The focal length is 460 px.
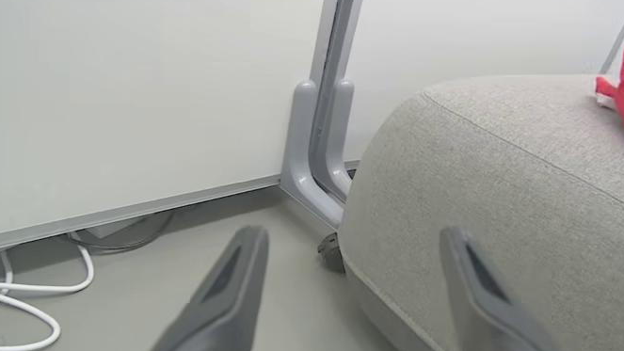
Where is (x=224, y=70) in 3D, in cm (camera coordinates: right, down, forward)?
(-11.2, -13.7, 63.0)

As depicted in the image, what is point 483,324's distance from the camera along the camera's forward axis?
0.072 m

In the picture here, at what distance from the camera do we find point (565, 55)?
1192 mm

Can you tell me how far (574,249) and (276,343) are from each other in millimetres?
384

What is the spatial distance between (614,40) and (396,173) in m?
1.281

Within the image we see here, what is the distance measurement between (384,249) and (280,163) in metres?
0.332

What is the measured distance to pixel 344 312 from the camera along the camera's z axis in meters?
0.638

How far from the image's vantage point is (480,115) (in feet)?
1.392

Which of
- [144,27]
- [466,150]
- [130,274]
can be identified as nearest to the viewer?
[466,150]

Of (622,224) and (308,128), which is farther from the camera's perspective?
(308,128)

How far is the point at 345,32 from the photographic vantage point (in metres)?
0.719

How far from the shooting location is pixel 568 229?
1.081 ft

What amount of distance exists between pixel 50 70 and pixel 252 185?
336 mm

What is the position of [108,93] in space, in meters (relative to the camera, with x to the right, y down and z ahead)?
(-0.228, -0.092, 0.558)

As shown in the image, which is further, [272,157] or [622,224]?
[272,157]

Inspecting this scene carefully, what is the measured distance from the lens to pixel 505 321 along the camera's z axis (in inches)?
2.69

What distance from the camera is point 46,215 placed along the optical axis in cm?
58.4

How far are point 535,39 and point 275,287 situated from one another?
2.824ft

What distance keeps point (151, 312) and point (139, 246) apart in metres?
0.133

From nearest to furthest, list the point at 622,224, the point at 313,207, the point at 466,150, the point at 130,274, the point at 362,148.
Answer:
the point at 622,224, the point at 466,150, the point at 130,274, the point at 313,207, the point at 362,148

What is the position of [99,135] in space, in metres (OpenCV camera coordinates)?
(-0.247, -0.046, 0.574)

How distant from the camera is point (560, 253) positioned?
332 mm
